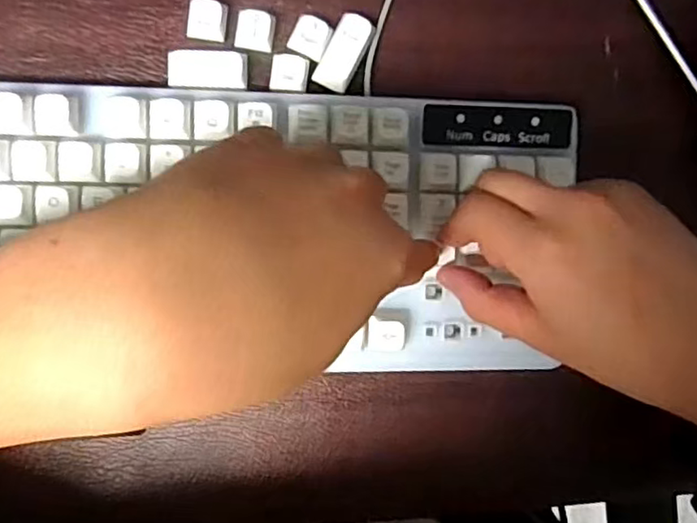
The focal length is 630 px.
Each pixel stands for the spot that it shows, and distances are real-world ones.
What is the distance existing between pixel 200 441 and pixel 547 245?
187mm

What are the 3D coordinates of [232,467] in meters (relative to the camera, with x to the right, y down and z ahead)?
(-0.057, 0.101, 0.305)

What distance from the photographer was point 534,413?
31.2 cm

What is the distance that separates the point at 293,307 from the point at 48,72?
212 mm

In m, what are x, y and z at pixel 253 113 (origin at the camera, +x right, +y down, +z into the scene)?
(-0.042, -0.065, 0.275)

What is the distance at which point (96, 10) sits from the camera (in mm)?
294

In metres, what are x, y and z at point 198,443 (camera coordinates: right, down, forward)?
(-0.072, 0.088, 0.302)

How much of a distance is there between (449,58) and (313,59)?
0.234ft

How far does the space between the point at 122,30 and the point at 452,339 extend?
8.42 inches

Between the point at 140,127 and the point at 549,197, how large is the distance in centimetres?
17.3

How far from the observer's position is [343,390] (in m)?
0.31

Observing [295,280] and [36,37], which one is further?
[36,37]

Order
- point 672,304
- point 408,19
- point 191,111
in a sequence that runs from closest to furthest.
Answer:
point 672,304 → point 191,111 → point 408,19

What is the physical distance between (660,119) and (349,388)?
211 millimetres

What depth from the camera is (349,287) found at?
6.64 inches

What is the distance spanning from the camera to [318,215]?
0.559 ft

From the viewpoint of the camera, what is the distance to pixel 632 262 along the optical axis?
0.22 m

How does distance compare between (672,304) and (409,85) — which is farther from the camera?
(409,85)

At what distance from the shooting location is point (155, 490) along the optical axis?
1.003 feet

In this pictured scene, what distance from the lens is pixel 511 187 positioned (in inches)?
9.69

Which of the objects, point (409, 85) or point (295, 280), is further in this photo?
point (409, 85)

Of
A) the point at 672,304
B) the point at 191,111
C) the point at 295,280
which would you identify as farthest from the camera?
the point at 191,111

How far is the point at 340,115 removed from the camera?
281 millimetres
